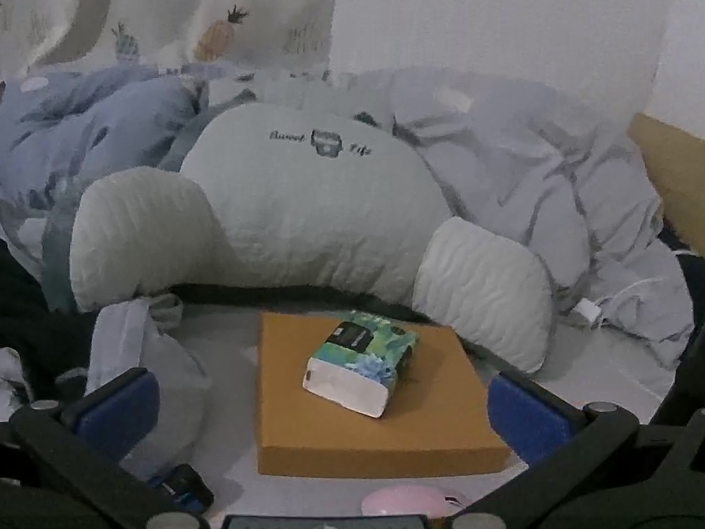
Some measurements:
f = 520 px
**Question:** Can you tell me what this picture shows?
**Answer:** A robot gripper's open jaws face a messy bed with rumpled bedding, a large pale backrest cushion and a flat box with a small patterned pack on top.

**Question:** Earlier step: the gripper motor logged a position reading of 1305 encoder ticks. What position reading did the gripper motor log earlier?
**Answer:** 1305 encoder ticks

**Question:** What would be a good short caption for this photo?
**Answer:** Open gripper over a cluttered bed

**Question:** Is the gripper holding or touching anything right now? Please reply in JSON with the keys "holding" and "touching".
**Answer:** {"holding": null, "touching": null}

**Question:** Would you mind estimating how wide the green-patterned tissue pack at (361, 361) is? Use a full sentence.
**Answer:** A grasp on the green-patterned tissue pack at (361, 361) requires a jaw opening of about 9 centimeters.

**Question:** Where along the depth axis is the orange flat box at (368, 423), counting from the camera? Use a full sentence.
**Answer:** The estimated depth of the orange flat box at (368, 423) from the camera is 54 centimeters.

